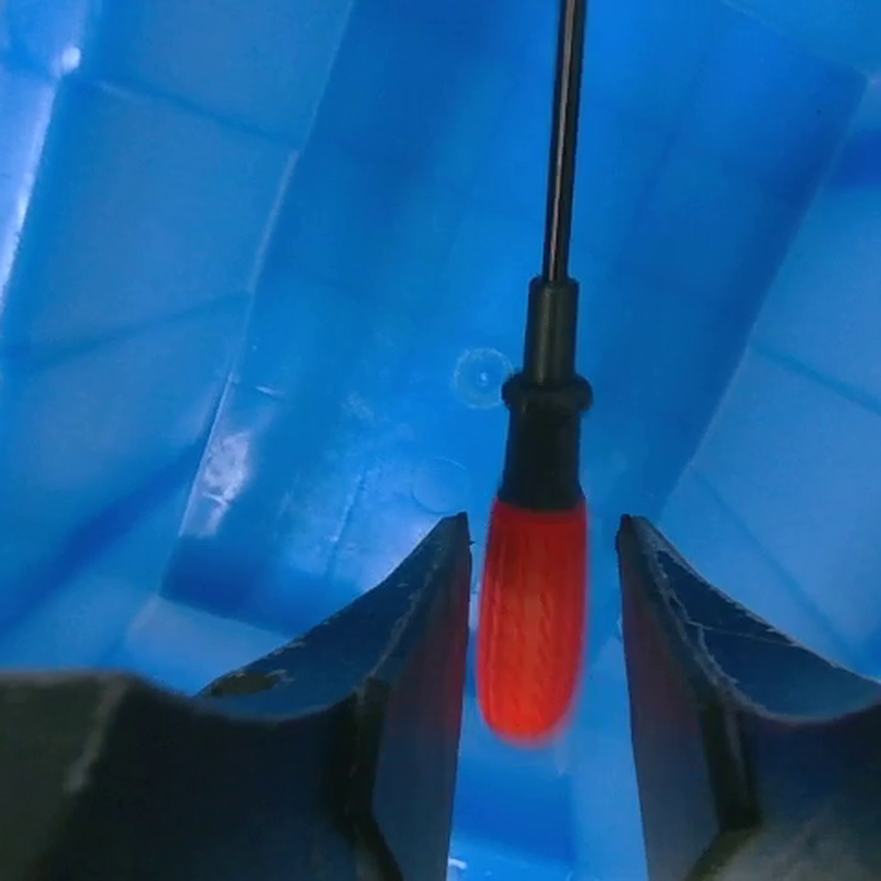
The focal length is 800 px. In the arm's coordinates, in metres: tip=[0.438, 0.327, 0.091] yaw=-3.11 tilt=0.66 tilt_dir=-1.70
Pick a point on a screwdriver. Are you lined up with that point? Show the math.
Screwdriver: pixel (533, 615)
Where the gripper would land if it went straight down: (545, 532)
Gap right in the picture ≈ -0.002 m
Gap up in the picture ≈ -0.014 m
Picture right, in the arm's axes = (cos(yaw), sin(yaw)) = (cos(-3.11), sin(-3.11)) = (-1.000, -0.032)
Picture up, in the arm's axes = (-sin(yaw), cos(yaw)) = (0.032, -1.000)
Move = gap right × picture right + gap up × picture up = -0.002 × (-1.000, -0.032) + (-0.014) × (0.032, -1.000) = (0.002, 0.014) m
New position = tip + move = (0.438, 0.327) + (0.002, 0.014) = (0.440, 0.341) m
Length of the move = √(0.002² + 0.014²) = 0.014 m
Lined up (within 0.02 m)? 0.014 < 0.02, so yes
